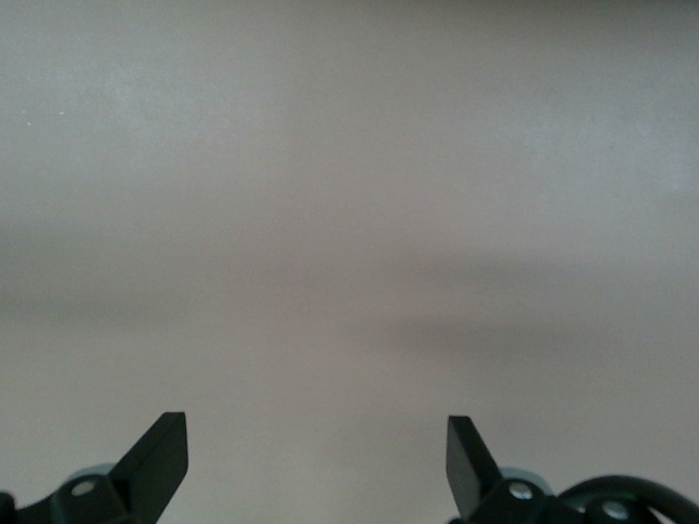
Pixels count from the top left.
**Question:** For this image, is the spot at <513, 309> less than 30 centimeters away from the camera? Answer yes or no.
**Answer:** No.

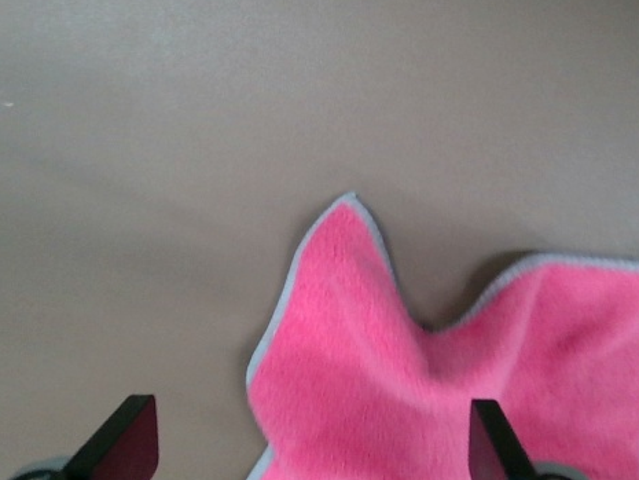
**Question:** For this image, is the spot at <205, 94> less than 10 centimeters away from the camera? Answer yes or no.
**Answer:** No.

